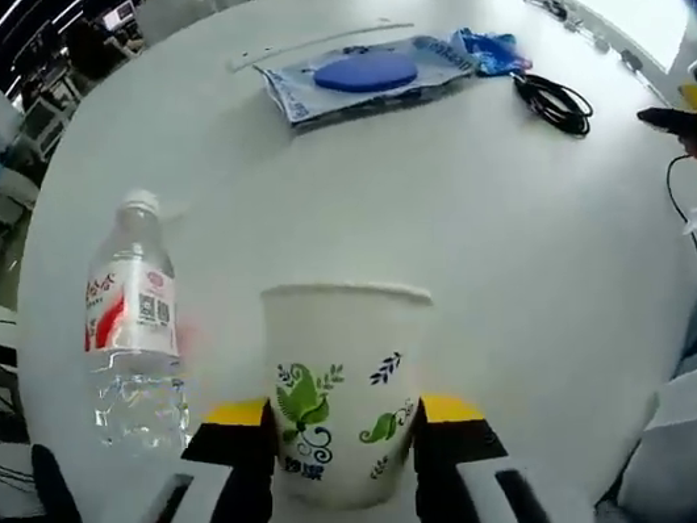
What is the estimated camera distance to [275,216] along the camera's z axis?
0.582 ft

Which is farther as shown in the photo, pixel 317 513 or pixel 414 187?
pixel 414 187

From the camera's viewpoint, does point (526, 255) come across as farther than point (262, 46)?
No

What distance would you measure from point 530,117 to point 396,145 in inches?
6.50

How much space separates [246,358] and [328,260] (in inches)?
2.90

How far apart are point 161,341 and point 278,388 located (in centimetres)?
8.4

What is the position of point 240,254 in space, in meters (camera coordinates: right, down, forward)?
(-0.069, -0.005, 0.168)

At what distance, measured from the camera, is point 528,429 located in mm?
113

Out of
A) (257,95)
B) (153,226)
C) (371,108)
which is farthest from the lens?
(257,95)

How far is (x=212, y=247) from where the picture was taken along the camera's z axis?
0.172 metres

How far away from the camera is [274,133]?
0.212 m

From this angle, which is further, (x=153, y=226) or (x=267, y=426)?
(x=153, y=226)

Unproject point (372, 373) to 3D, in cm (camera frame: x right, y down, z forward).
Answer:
(0.7, 3.2, 7.5)

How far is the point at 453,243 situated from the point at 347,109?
0.467 feet

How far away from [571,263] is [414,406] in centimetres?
15.9

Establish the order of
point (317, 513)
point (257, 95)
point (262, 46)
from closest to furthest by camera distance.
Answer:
1. point (317, 513)
2. point (257, 95)
3. point (262, 46)

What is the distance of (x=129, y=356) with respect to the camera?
97 mm

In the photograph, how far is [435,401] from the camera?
0.094 metres

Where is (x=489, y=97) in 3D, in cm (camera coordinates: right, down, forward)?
(14.6, -17.3, 22.5)

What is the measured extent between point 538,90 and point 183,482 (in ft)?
1.454

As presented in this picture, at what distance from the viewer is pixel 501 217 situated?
0.168m

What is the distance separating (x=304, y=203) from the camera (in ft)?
0.591

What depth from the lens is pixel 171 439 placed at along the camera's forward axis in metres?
0.113
